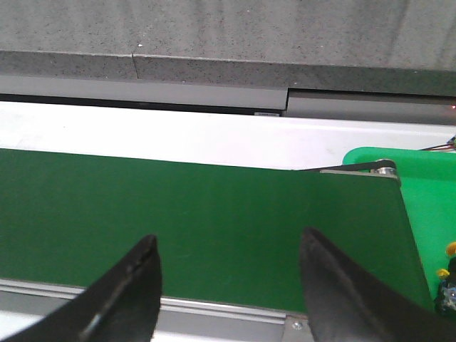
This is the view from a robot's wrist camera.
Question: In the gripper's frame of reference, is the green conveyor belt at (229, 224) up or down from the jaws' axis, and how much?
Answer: 3.7 in down.

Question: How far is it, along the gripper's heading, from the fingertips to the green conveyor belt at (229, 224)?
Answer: 7.2 in forward.

